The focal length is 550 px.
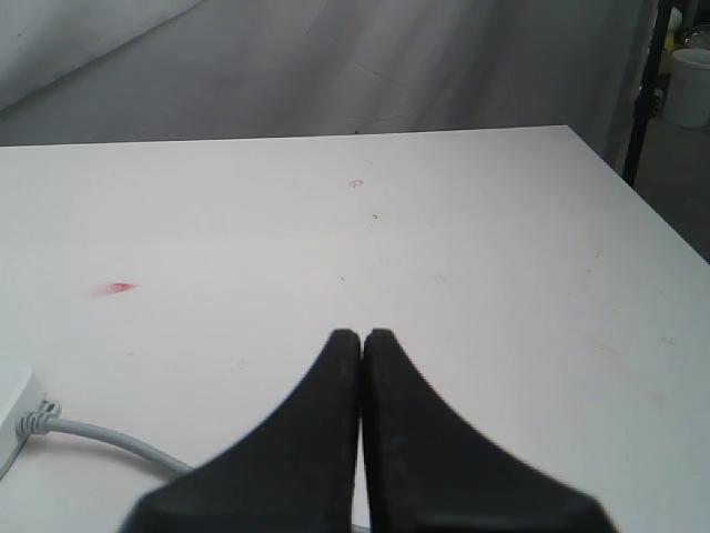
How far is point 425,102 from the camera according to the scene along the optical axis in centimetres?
96.7

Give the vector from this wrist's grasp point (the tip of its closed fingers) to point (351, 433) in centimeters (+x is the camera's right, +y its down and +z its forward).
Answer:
(-0.2, -0.7, -4.3)

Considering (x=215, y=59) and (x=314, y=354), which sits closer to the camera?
(x=314, y=354)

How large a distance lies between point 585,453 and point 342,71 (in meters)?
0.760

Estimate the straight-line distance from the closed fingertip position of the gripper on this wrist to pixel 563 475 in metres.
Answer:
0.222

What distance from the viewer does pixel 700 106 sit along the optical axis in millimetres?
2520

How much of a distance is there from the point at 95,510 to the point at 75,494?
16 millimetres

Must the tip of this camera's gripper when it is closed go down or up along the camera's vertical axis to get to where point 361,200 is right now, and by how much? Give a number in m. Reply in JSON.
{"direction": "up", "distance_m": 0.077}

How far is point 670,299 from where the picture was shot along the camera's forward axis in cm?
41.1

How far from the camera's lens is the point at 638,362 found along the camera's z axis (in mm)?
358

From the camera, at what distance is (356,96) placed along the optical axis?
952 mm

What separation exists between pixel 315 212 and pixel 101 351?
0.226m

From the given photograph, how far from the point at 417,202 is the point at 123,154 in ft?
1.143

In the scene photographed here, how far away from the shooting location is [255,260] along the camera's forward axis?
45.7cm

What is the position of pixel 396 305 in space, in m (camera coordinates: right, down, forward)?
(0.032, 0.046, 0.407)

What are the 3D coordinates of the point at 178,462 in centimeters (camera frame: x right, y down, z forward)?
(-9.3, 11.6, 29.2)

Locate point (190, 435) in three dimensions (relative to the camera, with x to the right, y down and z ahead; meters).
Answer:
(-0.093, 0.109, 0.313)

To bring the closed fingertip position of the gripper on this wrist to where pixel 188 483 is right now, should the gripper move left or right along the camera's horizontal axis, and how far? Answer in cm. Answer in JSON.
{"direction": "left", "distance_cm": 1.9}

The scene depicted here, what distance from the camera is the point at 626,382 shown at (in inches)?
13.59

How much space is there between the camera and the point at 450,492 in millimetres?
58

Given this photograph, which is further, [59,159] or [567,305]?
[59,159]

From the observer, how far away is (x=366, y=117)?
975 mm

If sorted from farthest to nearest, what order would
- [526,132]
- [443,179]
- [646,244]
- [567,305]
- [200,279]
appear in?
[526,132] > [443,179] > [646,244] > [200,279] > [567,305]

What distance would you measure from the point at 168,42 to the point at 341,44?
10.85 inches

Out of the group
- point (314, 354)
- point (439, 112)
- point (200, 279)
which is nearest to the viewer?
point (314, 354)

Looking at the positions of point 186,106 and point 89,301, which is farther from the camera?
point 186,106

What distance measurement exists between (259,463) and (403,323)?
33.1cm
